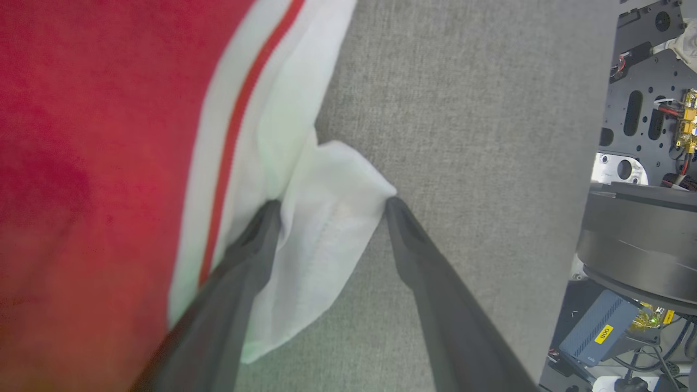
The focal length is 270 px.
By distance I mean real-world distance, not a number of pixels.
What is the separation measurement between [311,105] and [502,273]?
112 millimetres

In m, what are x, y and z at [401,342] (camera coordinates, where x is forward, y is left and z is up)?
(0.117, -0.024, -0.068)

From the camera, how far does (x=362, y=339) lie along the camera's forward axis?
113 mm

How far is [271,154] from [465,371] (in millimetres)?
79

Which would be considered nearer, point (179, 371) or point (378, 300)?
point (179, 371)

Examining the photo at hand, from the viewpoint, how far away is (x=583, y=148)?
0.390ft

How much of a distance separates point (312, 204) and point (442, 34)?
0.080 meters

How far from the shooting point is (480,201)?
114mm

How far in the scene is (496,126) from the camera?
110 millimetres

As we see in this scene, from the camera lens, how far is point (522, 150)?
4.47 inches

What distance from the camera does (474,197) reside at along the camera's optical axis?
11.3cm

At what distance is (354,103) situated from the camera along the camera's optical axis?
0.095m

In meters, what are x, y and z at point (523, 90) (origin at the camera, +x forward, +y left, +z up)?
(0.109, -0.074, 0.041)

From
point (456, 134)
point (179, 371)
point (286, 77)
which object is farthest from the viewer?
point (456, 134)

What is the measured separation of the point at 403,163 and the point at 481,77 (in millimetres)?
47

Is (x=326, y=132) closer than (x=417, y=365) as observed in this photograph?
Yes

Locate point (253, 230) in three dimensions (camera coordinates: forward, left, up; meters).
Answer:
(0.085, 0.030, -0.013)

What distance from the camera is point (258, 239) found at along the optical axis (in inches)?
3.16

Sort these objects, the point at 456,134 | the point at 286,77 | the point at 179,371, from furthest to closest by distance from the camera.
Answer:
1. the point at 456,134
2. the point at 286,77
3. the point at 179,371

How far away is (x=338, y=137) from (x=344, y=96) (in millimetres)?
15

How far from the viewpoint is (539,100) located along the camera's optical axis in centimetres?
11.1

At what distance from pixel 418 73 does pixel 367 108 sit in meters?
0.023
